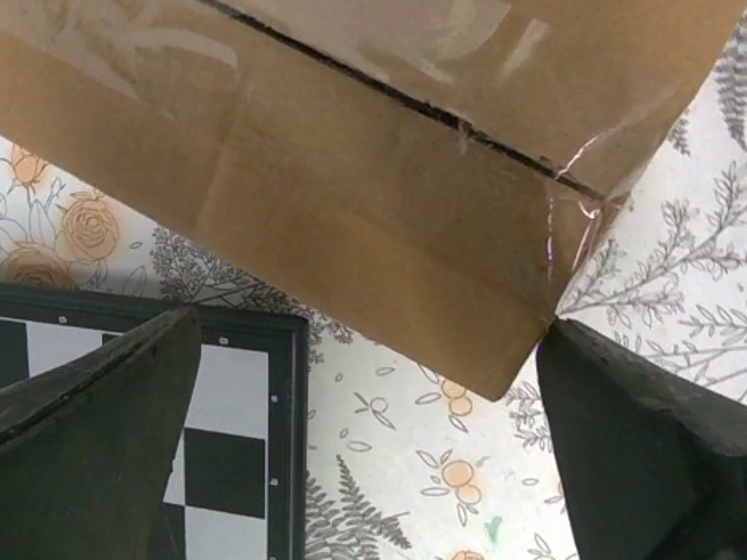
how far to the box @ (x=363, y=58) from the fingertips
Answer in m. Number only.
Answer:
0.059
